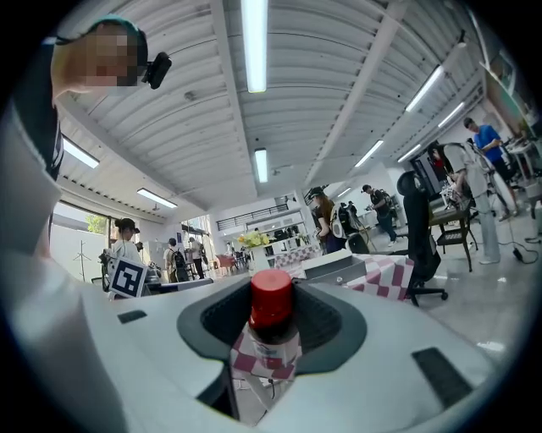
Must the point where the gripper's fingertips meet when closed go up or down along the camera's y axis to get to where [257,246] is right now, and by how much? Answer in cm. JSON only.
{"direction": "down", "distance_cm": 15.4}

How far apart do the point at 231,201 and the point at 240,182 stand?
97.8cm

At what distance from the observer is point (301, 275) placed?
717 mm

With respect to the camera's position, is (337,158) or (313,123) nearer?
(313,123)

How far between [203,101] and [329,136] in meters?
2.63

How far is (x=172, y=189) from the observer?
8.920 ft

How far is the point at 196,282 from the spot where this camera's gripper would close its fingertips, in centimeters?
19.2

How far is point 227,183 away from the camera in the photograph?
350.2 cm

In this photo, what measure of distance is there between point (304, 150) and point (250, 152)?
4.490 feet

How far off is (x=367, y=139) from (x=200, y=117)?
416.6 cm

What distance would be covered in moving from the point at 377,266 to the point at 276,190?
4100mm

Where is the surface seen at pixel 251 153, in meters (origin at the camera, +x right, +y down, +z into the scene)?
(-0.410, -1.327, 2.637)

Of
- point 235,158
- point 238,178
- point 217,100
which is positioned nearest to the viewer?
point 217,100

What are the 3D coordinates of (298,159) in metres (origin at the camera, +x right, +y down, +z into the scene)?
(0.764, -1.498, 3.311)

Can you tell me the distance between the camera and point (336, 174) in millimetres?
4446

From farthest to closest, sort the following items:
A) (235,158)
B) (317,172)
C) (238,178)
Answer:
(317,172) > (238,178) > (235,158)

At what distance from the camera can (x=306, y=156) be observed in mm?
3272

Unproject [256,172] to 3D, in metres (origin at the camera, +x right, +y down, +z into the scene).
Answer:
(-0.383, -1.083, 3.275)

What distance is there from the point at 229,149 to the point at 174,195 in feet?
6.58

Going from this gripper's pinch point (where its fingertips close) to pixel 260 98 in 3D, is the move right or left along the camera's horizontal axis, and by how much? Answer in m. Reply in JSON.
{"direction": "left", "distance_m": 0.142}

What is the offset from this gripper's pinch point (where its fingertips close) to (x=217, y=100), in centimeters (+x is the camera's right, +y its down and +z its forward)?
(-72.4, -161.2, 122.2)

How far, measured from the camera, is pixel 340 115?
6.408ft

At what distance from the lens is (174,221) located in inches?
165.67

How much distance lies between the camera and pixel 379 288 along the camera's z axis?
35.3cm

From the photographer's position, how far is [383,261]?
43.5cm

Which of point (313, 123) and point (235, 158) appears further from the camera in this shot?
point (235, 158)

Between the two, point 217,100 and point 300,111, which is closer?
point 217,100
